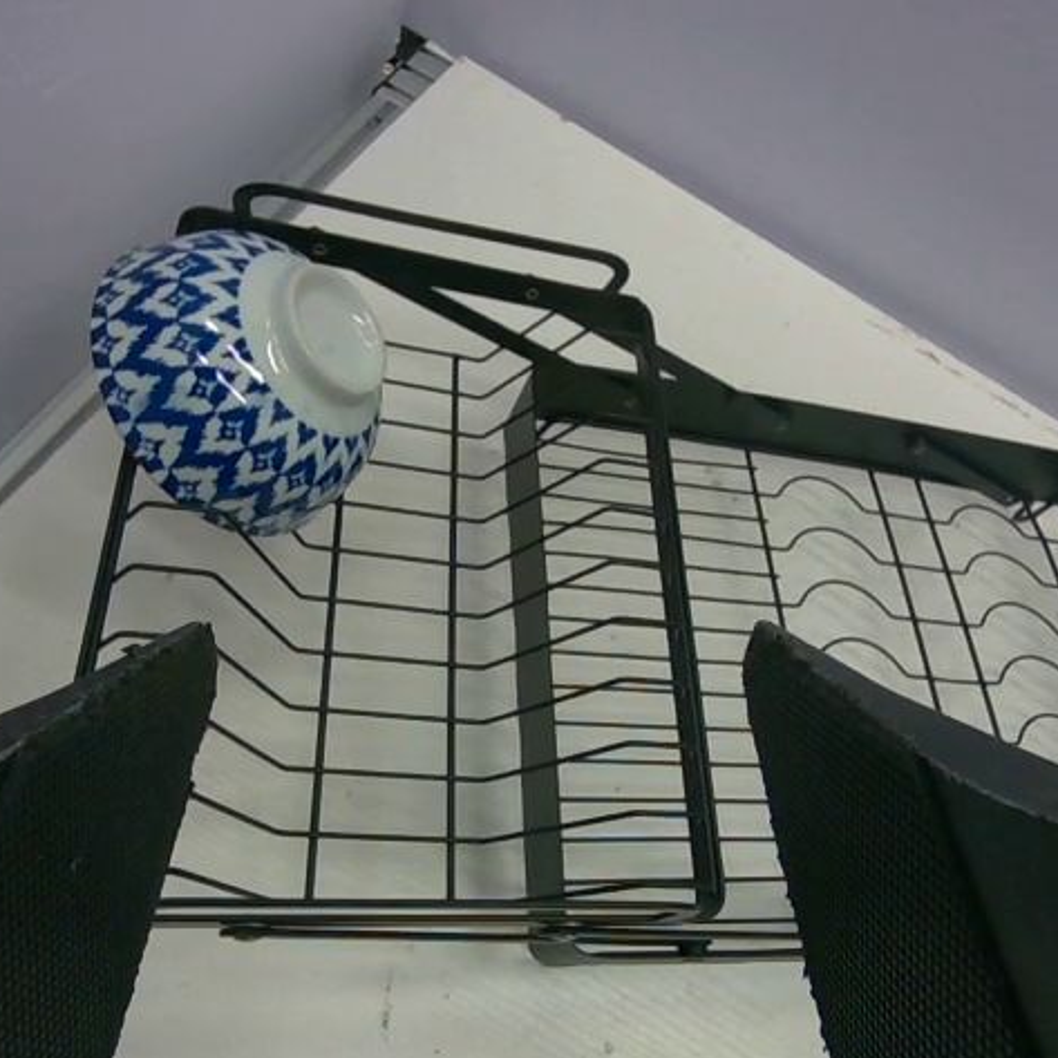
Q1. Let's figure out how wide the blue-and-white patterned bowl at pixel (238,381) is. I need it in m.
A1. 0.103 meters

